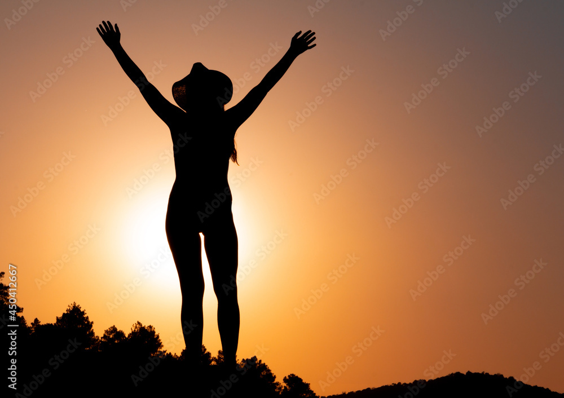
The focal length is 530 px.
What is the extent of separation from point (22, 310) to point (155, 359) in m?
12.8

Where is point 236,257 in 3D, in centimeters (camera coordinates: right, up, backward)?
(-56, -72, -645)

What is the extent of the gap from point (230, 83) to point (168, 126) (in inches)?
38.0

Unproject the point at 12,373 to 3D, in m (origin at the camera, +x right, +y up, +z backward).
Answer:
(-3.57, -2.31, -6.98)

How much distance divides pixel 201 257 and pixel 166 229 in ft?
1.80

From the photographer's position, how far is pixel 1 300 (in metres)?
21.2

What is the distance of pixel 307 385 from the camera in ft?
70.5

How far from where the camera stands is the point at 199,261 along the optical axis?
6.38 meters

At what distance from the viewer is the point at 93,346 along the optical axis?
14.2m

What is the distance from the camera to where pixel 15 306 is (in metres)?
8.82

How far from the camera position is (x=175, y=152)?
651 cm

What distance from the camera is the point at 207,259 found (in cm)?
645

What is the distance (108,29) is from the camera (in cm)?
665

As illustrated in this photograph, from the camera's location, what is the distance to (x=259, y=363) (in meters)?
13.5

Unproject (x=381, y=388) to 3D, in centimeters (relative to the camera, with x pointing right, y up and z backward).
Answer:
(297, -566, -1573)

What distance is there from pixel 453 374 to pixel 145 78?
10330mm

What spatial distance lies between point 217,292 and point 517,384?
28.6 ft
